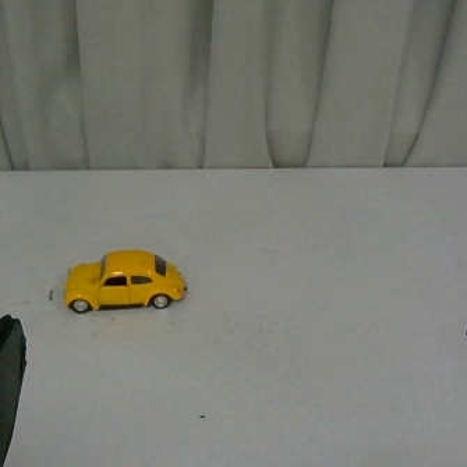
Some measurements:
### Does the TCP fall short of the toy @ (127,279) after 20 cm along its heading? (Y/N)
Y

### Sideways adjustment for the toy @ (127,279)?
left 2.0 in

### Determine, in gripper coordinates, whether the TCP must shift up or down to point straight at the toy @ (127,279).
down

